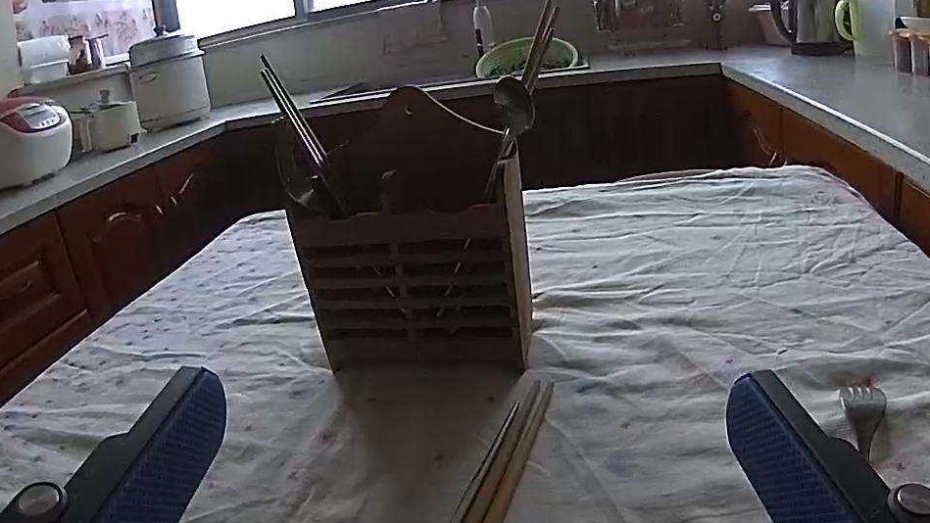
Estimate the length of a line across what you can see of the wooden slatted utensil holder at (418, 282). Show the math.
Physical span ≈ 18.8 cm
Edges: (391, 94), (418, 365)
Span in the image = √((418 - 391)² + (365 - 94)²) = 272 px
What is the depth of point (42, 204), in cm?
101.0
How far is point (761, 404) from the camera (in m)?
0.09
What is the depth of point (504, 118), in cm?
37.3
